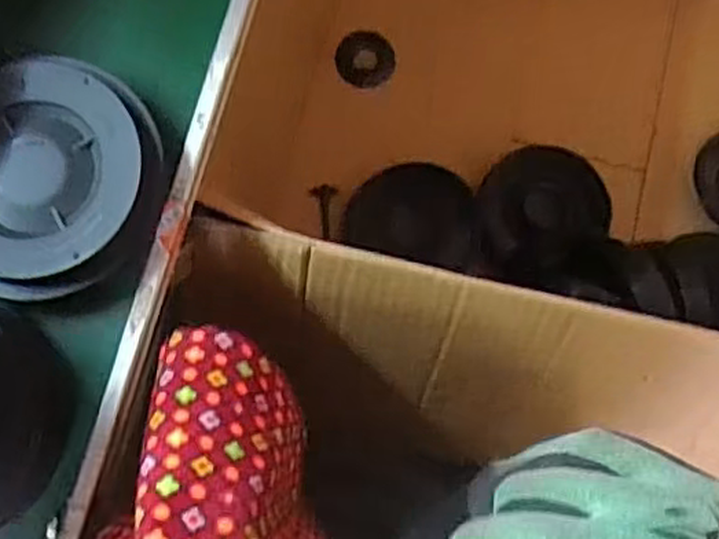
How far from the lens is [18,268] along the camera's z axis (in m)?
0.37

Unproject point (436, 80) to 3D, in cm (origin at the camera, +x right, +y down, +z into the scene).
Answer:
(8.2, -20.3, 86.2)

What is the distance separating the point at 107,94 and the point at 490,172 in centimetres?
46.5

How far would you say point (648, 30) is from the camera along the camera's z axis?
0.86 meters

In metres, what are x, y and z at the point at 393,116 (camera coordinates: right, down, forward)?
(0.036, -0.163, 0.850)

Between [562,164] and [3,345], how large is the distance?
1.864 ft

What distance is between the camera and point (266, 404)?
343 mm

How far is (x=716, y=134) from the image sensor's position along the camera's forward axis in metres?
0.83

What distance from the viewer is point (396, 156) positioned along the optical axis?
84.7 centimetres

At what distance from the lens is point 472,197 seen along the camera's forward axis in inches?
30.31

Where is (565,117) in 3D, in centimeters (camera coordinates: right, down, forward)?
(21.9, -16.2, 86.0)

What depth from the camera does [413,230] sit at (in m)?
0.74

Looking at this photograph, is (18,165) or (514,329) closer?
(18,165)

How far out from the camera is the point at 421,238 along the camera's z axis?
0.74m

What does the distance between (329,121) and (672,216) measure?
1.162ft

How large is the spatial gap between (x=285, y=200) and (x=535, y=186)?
24.2 centimetres

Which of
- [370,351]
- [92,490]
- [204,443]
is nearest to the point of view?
[204,443]

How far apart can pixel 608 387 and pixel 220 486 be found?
27.2 cm

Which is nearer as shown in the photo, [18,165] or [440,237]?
[18,165]

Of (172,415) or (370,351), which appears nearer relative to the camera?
(172,415)

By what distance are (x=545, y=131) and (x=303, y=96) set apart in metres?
0.26

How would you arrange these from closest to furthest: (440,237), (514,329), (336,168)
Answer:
(514,329) < (440,237) < (336,168)

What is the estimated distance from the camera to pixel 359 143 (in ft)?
2.75
